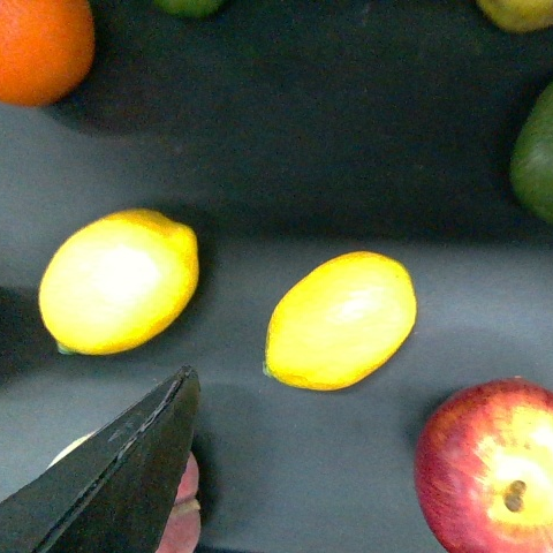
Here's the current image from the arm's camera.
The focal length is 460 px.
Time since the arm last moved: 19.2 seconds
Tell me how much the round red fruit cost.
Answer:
Can't tell from the photo.
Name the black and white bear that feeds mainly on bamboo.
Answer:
The giant panda
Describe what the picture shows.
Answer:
Two yellow lemon-like fruits lie on a dark surface, with a round red fruit, an orange one and some green ones around the edges, and a dark gripper finger reaching in at the lower left.
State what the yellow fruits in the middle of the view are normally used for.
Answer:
Lemon-like fruits such as these are normally used to flavour food and drinks.
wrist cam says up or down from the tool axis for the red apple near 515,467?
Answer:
down
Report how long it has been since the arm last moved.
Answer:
19.2 seconds
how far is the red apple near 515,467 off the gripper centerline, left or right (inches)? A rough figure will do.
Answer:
right 2
